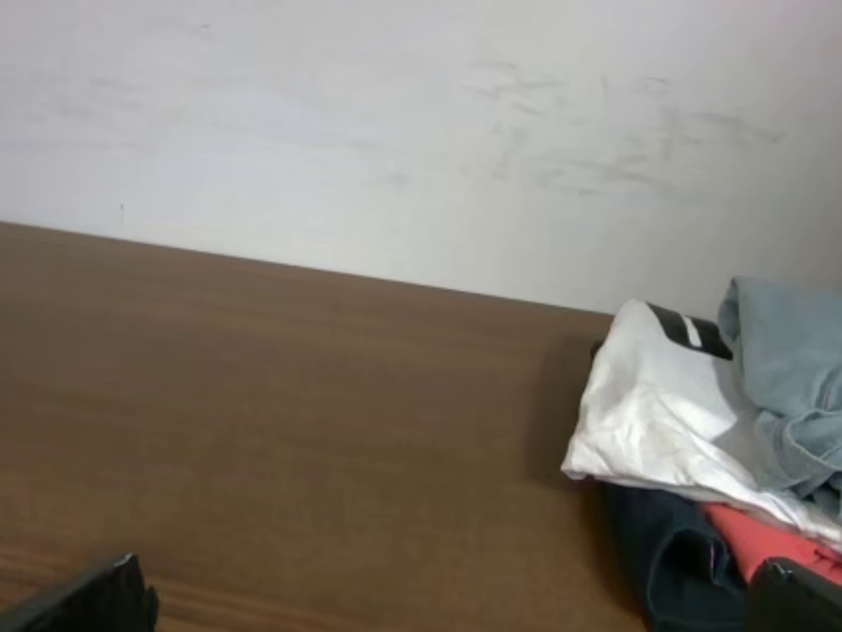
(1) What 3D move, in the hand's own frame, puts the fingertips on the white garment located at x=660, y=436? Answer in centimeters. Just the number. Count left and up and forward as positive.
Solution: [-11.0, -10.7, 21.4]
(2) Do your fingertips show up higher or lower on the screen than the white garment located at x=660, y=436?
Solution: lower
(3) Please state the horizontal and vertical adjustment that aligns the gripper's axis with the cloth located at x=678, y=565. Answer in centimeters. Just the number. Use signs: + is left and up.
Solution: [-11.0, -14.8]
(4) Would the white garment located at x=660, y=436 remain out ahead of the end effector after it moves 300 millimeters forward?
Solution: no
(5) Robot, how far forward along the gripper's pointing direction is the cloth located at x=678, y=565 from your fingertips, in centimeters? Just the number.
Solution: 16.5
